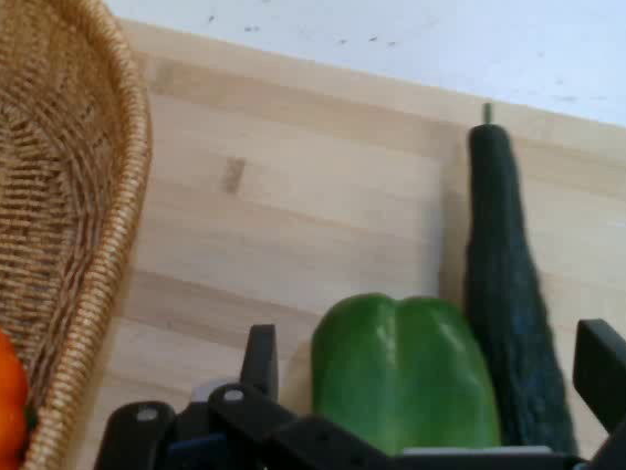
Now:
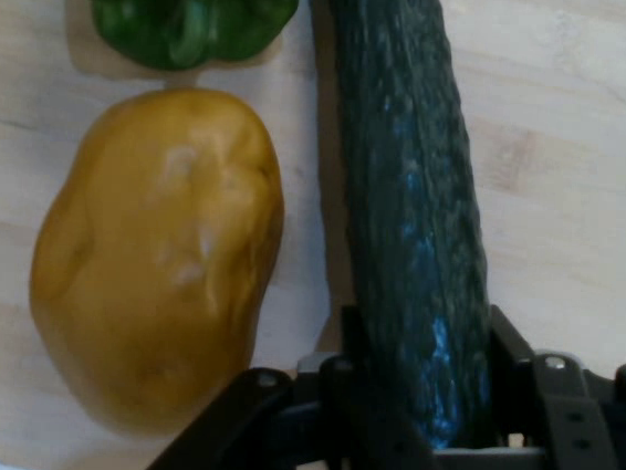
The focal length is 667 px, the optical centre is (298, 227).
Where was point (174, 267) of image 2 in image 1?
out of view
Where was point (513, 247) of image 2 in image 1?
out of view
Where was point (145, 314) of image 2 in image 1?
out of view
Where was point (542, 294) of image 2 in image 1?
out of view
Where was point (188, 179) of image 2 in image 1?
out of view
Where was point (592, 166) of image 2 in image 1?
out of view
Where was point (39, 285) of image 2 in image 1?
out of view
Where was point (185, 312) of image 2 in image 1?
out of view
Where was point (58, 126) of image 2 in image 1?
out of view
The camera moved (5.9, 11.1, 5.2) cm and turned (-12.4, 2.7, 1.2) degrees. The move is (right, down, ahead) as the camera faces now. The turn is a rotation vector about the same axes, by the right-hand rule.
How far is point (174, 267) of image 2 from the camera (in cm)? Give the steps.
In image 1: out of view, so can't triangulate
Estimated depth ≈ 15.6 cm
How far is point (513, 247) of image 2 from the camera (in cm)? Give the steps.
In image 1: out of view, so can't triangulate
Estimated depth ≈ 21.6 cm
